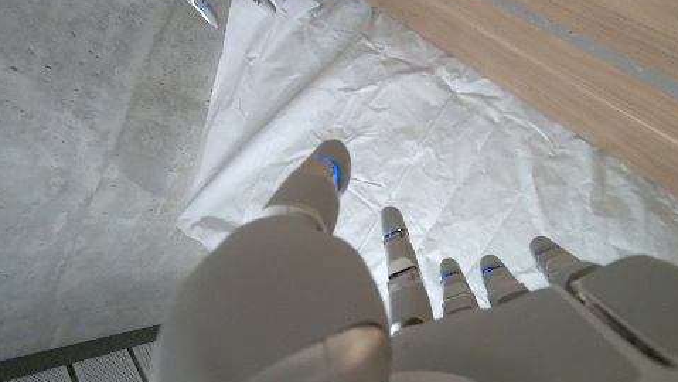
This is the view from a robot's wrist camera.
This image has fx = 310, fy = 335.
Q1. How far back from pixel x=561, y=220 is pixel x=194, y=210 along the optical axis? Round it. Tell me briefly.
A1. Around 24 inches, I think.

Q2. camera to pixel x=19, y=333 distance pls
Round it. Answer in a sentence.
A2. It's about 46 inches away.

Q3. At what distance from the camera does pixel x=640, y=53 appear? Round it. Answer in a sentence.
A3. That's 11 inches.

